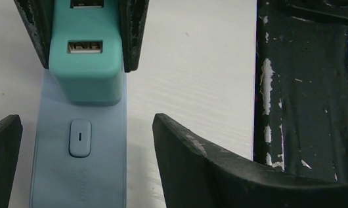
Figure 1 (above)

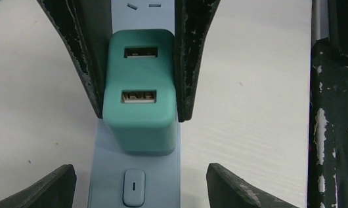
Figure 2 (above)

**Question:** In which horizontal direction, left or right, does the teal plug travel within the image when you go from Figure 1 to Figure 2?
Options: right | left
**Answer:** right

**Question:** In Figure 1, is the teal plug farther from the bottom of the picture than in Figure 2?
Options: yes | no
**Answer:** yes

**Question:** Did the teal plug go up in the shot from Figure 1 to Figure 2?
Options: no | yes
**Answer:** no

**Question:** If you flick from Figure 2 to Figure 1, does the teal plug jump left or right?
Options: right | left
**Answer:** left

